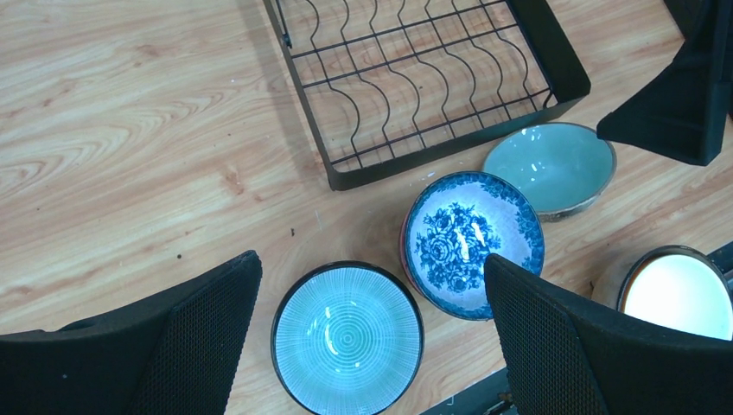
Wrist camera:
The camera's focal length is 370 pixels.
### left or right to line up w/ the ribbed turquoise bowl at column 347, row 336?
Left.

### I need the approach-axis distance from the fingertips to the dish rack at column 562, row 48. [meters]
Around 0.314 m.

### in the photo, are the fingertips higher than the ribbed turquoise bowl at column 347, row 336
Yes.

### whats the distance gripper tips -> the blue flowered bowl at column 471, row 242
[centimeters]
Around 20.5 cm.

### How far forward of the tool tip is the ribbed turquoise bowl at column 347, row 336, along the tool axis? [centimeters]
Around 3.7 cm.

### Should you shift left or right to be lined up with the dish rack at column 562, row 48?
Right.

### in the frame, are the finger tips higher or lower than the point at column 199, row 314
Higher.

